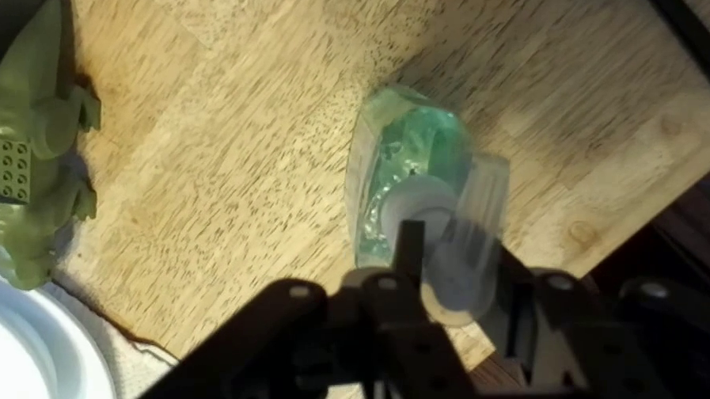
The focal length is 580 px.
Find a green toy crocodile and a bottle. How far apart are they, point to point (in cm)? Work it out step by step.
Green toy crocodile: pixel (32, 195), depth ≈ 29.7 cm
Bottle: pixel (408, 153), depth ≈ 20.1 cm
Gap in the image plane ≈ 18.1 cm
Depth gap = 29.7 − 20.1 = 9.6 cm
Straight-line distance = √(gap in the image plane² + depth gap²) = √(18.1² + 9.6²) = 20.5 cm
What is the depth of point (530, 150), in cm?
30.0
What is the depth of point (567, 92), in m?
0.289
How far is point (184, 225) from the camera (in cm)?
34.2
